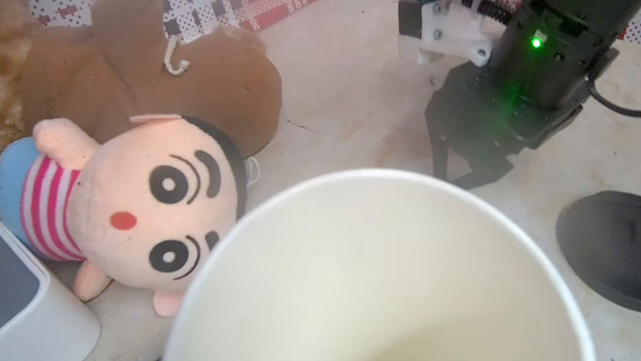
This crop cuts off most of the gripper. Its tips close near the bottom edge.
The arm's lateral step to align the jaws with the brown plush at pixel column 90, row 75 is 22 centimetres left.
